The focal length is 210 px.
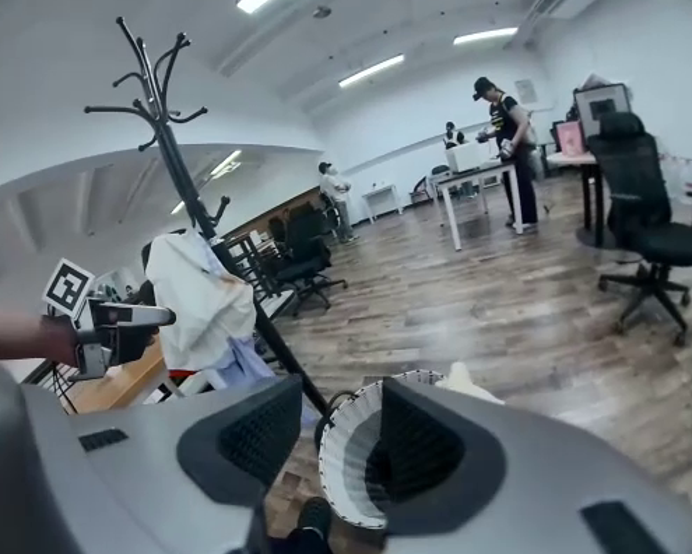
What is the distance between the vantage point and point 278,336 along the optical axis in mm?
650

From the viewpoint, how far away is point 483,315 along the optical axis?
1168mm

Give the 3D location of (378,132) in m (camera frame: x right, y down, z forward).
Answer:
(0.746, -3.307, 4.245)

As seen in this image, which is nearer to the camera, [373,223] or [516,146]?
[516,146]

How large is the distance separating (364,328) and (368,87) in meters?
5.132

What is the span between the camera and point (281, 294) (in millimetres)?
2646

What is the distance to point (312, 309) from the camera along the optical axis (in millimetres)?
2147

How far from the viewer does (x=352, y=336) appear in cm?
150.6

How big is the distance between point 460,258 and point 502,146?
1.223 meters

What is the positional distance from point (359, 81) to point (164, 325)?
222.62 inches

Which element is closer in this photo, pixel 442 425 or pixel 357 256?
pixel 442 425

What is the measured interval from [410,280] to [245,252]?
1909 millimetres

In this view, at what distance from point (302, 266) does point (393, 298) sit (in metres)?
0.929

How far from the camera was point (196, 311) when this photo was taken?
1.466ft

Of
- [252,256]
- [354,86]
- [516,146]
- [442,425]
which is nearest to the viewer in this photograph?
[442,425]

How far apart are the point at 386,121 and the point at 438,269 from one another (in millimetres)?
4066

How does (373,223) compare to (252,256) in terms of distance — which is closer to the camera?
(252,256)

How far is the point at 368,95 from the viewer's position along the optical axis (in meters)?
3.864

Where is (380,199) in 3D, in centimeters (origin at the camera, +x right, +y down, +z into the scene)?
(87.0, -192.4, 501.7)

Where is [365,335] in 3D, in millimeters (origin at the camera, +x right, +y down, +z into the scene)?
(141, 415, 1472)

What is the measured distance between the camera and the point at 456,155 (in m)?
1.757

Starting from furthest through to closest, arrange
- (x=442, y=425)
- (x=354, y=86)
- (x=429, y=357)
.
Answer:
(x=354, y=86), (x=429, y=357), (x=442, y=425)

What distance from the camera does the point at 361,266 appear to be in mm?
2727
